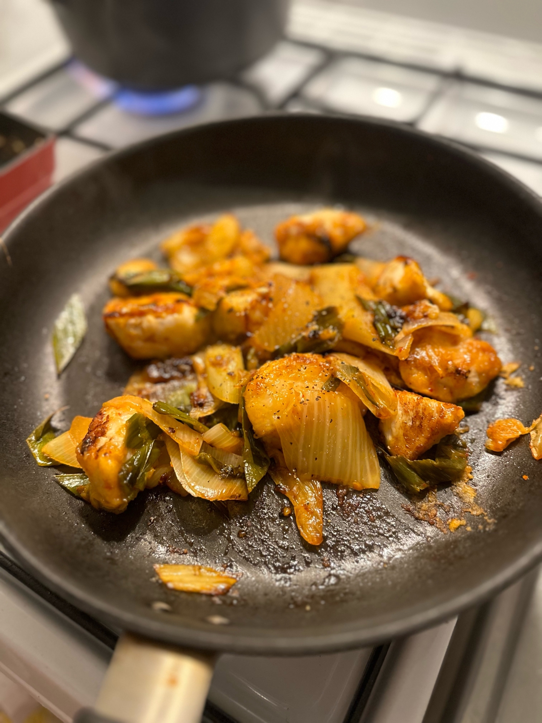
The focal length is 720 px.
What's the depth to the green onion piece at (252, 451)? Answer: 30.1 cm.
